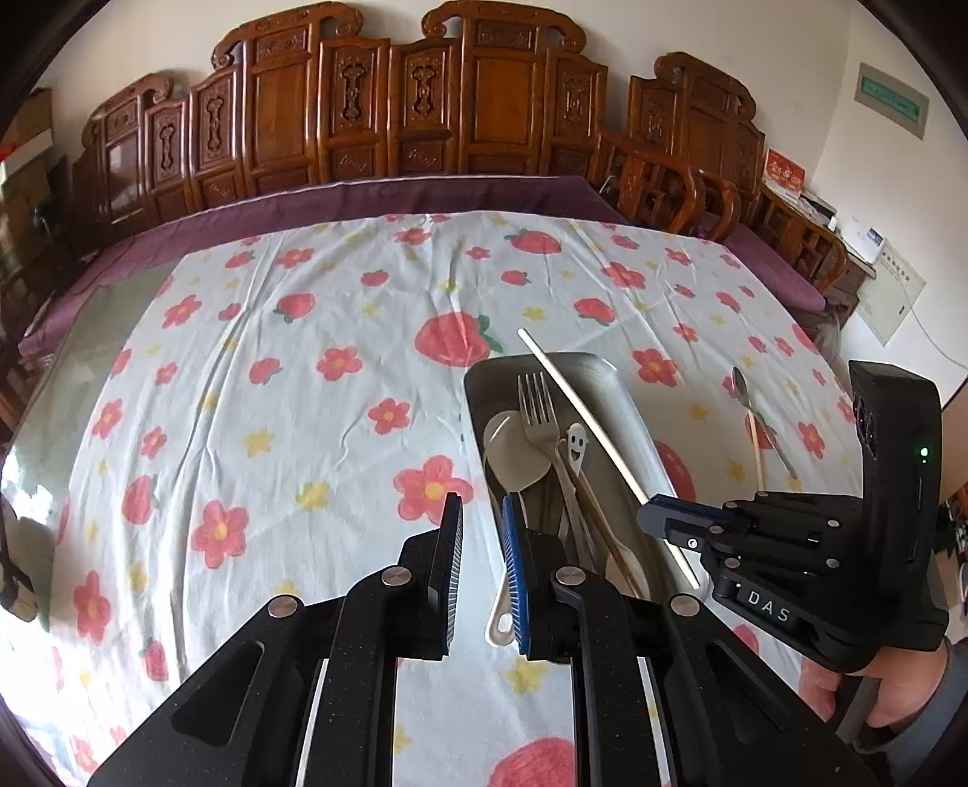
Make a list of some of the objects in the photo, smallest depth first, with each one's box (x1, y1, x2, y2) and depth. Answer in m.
metal spoon: [483, 410, 551, 647], 0.256 m
metal fork: [517, 372, 596, 571], 0.274 m
metal tray: [464, 352, 676, 601], 0.278 m
metal spoon: [558, 423, 598, 565], 0.284 m
floral tablecloth: [24, 212, 861, 787], 0.293 m
purple sofa cushion: [699, 213, 826, 312], 0.802 m
purple sofa cushion: [19, 176, 627, 357], 0.926 m

